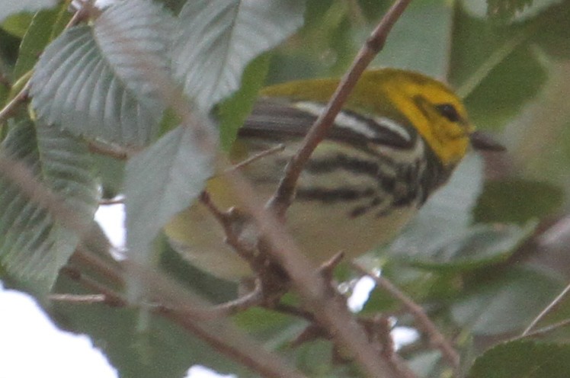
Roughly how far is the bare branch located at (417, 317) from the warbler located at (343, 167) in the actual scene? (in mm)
54
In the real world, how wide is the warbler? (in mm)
58
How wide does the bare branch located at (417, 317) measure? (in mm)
4
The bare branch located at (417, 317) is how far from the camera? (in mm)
487
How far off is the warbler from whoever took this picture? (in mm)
505
